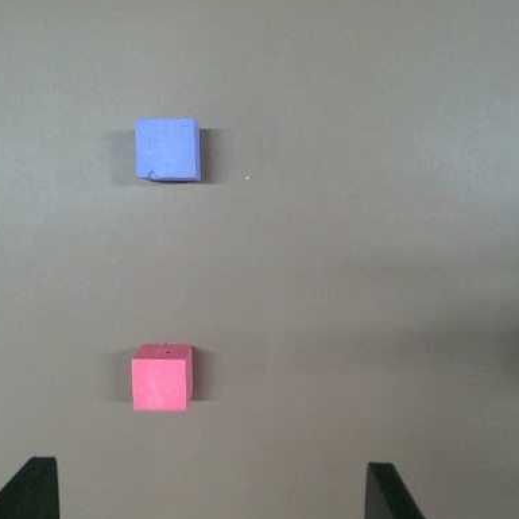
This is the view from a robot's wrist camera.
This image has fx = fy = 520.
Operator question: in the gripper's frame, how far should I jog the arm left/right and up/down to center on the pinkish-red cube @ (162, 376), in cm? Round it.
Go 8 cm to the left and 6 cm down.

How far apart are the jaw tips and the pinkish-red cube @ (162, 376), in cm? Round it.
About 42 cm from the pinkish-red cube @ (162, 376).

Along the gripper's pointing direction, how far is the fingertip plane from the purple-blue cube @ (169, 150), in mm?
It's 385 mm.

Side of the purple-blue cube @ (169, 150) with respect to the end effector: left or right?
Left, I think.

